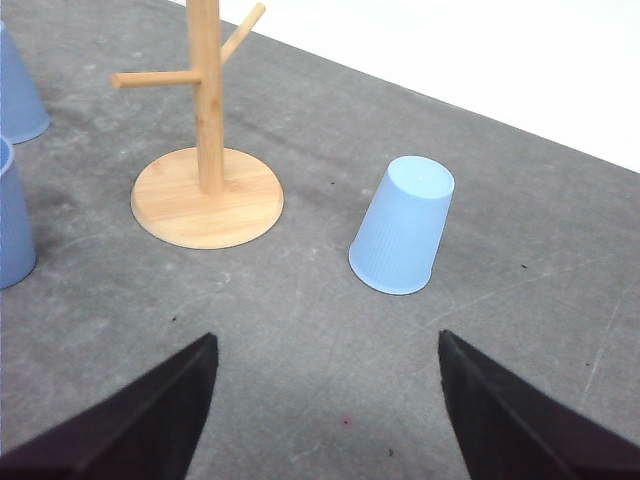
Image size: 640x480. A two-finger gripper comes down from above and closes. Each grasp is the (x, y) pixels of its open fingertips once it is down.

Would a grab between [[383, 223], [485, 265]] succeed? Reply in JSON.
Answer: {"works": false, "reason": "slips"}

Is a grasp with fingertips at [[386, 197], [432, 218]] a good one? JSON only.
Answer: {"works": false, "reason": "too_narrow"}

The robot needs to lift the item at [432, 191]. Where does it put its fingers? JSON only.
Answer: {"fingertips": [[362, 193], [456, 226]]}

